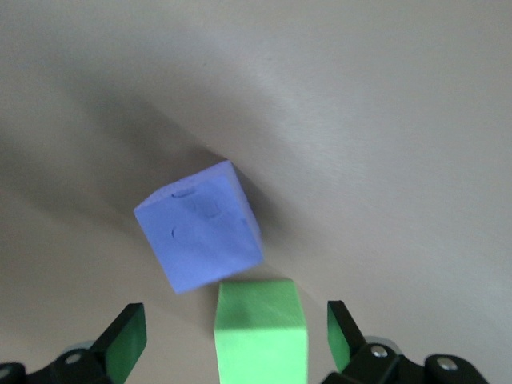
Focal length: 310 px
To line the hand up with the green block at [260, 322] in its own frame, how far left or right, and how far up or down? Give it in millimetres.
right by 13 millimetres / down by 28 millimetres
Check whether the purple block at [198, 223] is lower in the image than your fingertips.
no
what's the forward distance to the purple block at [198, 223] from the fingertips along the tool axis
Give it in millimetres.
roughly 15 millimetres
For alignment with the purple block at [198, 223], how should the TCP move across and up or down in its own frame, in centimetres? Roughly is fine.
left by 2 centimetres / up by 4 centimetres
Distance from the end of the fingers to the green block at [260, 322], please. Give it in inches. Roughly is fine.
roughly 2 inches
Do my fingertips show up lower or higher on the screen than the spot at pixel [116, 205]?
lower
